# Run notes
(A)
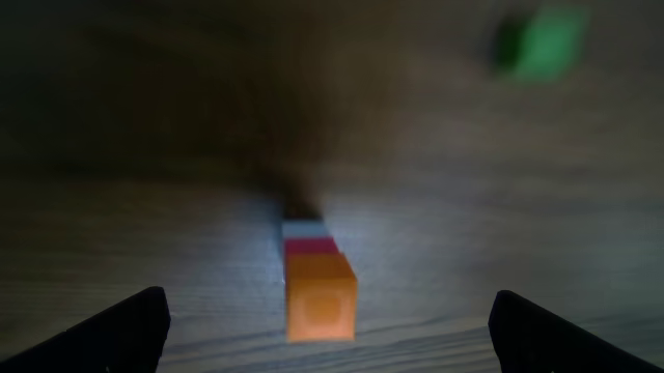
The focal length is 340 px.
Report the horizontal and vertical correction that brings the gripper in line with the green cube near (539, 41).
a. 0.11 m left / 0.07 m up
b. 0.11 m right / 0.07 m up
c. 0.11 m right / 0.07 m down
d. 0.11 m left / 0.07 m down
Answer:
b.
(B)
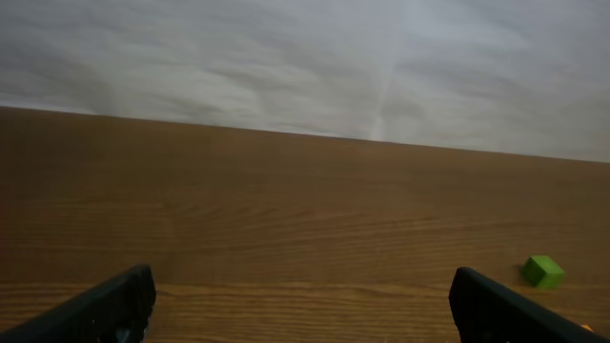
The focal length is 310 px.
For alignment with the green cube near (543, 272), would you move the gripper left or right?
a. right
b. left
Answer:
a.
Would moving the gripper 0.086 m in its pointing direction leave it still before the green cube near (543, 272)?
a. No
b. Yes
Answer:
b.
